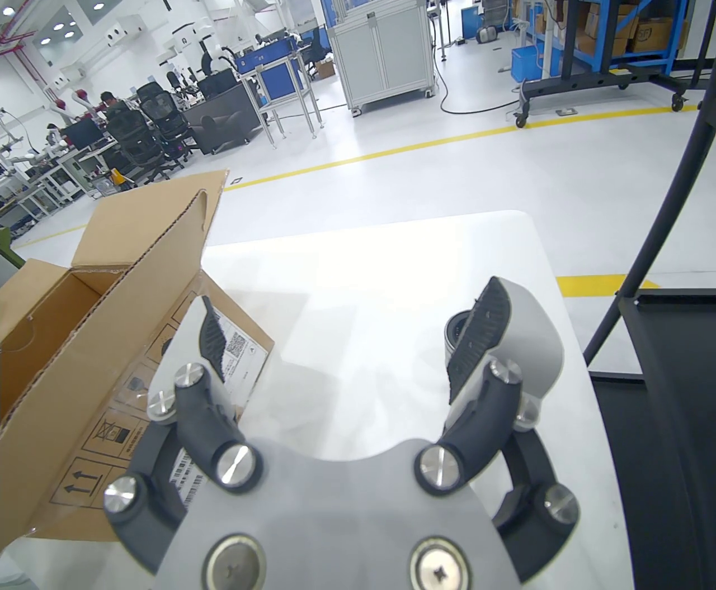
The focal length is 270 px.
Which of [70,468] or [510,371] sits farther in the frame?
[70,468]

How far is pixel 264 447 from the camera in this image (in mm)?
61

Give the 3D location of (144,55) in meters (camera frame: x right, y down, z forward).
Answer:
(-3.596, -4.190, 4.489)

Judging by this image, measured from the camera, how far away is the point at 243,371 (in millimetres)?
332

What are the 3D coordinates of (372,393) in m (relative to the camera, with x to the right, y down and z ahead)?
(0.030, 0.120, 0.297)

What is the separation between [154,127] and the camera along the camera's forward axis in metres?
3.524

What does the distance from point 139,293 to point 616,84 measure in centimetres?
283.2

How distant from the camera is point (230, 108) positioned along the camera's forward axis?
3215mm

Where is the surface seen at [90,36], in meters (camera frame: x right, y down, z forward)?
(-4.632, -4.612, 4.327)

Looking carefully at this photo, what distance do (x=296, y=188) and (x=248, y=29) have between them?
4.339 metres

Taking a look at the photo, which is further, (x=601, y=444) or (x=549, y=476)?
(x=601, y=444)

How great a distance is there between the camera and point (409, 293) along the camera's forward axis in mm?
367

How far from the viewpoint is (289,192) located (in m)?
2.149

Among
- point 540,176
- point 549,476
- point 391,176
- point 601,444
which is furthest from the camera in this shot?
point 391,176

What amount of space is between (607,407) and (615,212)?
930 millimetres

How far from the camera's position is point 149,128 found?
337.4 cm

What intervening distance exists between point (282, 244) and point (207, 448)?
504 mm

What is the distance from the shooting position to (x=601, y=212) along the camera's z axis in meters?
1.094

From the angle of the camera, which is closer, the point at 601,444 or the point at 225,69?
the point at 601,444

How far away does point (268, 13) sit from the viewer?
14.175 feet

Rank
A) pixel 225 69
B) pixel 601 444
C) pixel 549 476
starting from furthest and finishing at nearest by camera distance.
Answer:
pixel 225 69 → pixel 601 444 → pixel 549 476

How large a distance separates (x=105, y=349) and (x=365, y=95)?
10.692 feet

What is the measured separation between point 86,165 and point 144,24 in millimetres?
3077
